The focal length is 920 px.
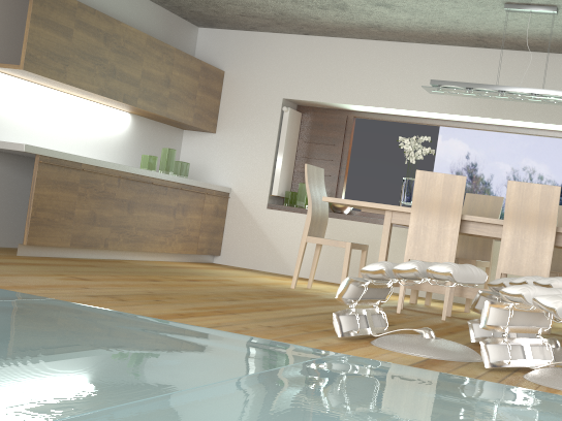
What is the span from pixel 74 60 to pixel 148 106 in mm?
1156

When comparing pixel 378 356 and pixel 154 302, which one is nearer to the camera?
pixel 378 356

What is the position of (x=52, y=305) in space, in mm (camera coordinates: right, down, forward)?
(-999, 420, 4097)

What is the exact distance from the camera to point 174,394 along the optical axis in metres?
2.50

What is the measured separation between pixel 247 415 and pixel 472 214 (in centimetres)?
591

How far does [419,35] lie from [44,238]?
12.9 feet

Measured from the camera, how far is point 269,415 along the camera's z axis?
7.83 feet

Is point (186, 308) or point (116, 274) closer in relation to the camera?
point (186, 308)

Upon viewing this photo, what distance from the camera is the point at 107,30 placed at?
25.5 feet

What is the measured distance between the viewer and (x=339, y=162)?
376 inches

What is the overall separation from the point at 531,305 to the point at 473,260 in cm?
369

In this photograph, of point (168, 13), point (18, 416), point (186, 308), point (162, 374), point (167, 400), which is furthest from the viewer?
point (168, 13)

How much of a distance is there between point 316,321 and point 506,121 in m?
4.35

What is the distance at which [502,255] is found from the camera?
20.1 feet

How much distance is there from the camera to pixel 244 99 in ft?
31.5

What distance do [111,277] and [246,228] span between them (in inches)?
139

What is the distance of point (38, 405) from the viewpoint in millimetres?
2174

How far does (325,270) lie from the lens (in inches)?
360

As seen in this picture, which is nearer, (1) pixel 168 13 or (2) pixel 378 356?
(2) pixel 378 356

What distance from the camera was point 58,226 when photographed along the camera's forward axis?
278 inches

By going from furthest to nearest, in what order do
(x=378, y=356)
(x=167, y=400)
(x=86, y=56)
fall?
(x=86, y=56) > (x=378, y=356) > (x=167, y=400)

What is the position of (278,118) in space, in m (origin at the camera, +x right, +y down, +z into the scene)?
(-0.02, -0.95, 9.45)

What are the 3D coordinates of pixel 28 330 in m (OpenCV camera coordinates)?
(-0.89, 0.42, 3.29)
